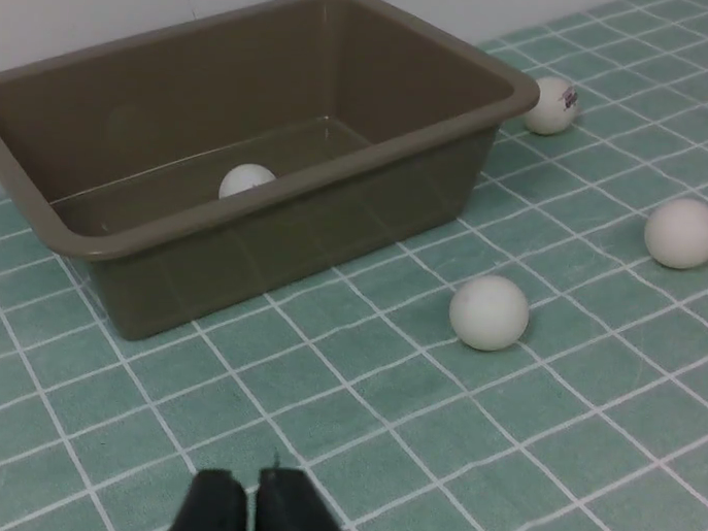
In this photo, with respect to the small matte white ball seen at x=487, y=305, does the plain ball seen at x=684, y=230 appear left or right?
a) left
b) right
-> b
Is the small matte white ball seen at x=487, y=305 more than 6 cm wide?
a) Yes
b) No
-> b
